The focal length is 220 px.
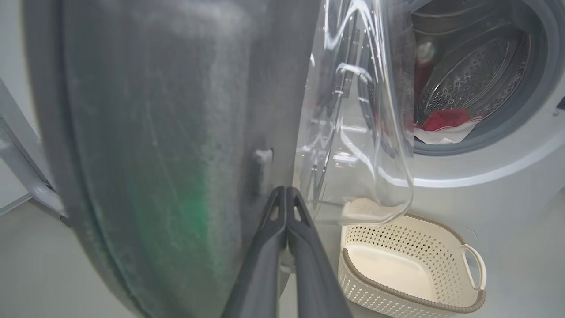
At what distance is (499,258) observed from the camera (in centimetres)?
64.1

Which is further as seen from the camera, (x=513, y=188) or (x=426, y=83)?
(x=426, y=83)

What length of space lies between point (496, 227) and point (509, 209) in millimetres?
57

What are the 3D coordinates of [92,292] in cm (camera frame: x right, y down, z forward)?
(-36.2, 23.7, 38.9)

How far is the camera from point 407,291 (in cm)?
49.7

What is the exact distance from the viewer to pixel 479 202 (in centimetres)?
45.2

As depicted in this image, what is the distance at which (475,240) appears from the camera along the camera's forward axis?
508mm

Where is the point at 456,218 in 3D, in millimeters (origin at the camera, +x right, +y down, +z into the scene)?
(406, 119, 493)

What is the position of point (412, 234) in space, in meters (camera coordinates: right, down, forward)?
(0.320, 0.166, 0.530)

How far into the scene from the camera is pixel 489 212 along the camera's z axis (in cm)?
45.7

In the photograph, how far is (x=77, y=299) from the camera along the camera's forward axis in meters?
0.376

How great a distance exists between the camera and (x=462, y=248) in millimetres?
460

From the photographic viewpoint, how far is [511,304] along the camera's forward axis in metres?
0.531

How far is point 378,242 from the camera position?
0.568 meters

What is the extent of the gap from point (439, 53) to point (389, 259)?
60.2cm

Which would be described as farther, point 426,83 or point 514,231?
point 426,83

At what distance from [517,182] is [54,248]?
962 mm

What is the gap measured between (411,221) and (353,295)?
0.762 feet

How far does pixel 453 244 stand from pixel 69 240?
2.818 feet

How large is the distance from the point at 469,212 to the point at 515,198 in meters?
0.086
